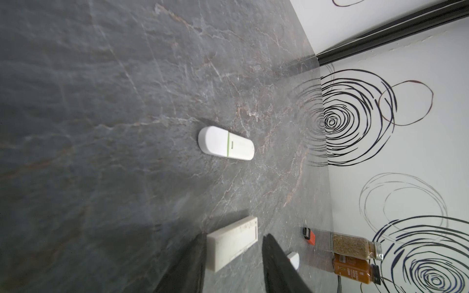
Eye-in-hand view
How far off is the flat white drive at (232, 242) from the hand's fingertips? Something like 0.6in.
